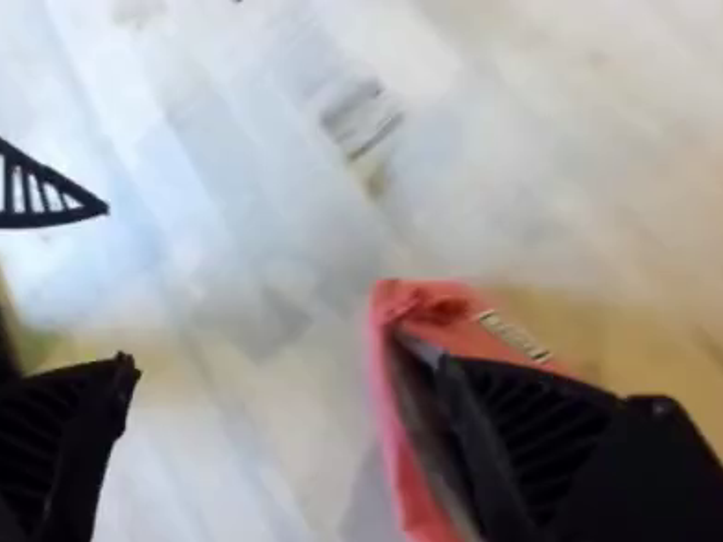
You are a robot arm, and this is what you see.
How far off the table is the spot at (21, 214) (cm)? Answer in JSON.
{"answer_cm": 20.9}
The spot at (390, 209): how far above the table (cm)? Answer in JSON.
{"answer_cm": 0.0}
